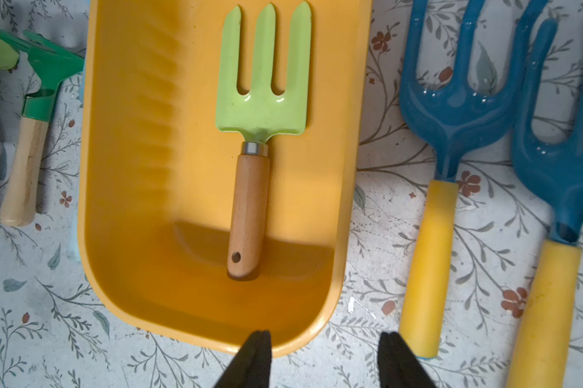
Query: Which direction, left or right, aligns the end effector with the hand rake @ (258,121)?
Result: left
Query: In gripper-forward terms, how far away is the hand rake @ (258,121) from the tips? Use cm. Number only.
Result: 14.6
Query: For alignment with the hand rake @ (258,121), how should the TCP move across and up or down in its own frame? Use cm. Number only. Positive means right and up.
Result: [-5.3, 3.4]
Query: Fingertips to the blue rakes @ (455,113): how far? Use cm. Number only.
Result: 15.0
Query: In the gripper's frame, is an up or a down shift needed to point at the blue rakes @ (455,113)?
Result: up
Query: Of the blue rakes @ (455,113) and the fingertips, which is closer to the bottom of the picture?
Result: the fingertips
